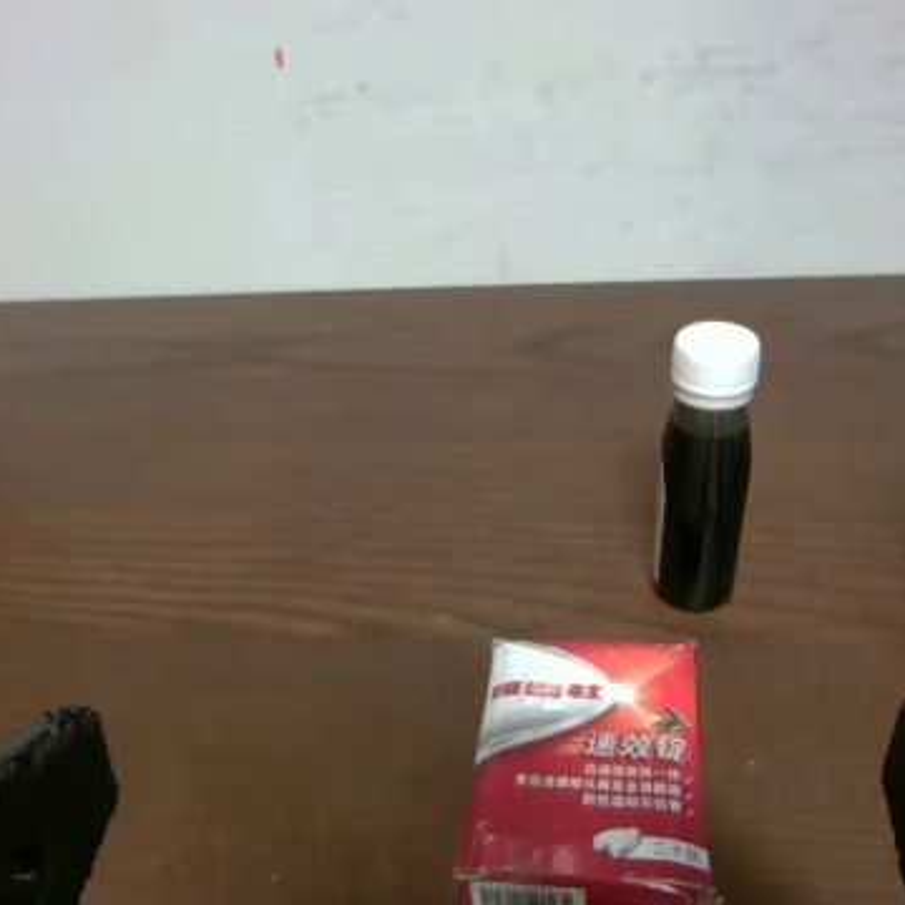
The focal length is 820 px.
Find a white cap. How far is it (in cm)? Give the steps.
Pixel: (715, 348)
Edge pixels: (672, 365), (757, 365)
Size in the image = 757 - 672 = 85 px
Real size ~ 2.9 cm
Depth = focal length * real size / size in the image = 820 * 2.9 / 85 = 28.0 cm
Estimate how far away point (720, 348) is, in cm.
28.1
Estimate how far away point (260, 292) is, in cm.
63.8
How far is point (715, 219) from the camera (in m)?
0.568
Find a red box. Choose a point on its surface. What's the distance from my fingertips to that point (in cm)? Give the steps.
Where the fingertips would meet: pixel (471, 743), depth ~ 9.5 cm
Red box: pixel (586, 818), depth ~ 22.1 cm
Ahead = object depth - fingertip depth = 22.1 - 9.5 = 12.6 cm
Right of the fingertips ~ 3.0 cm
Down from the fingertips ~ 6.5 cm
Distance = sqrt(ahead**2 + right**2 + down**2) = sqrt(12.6**2 + 3.0**2 + 6.5**2) = 14.5 cm
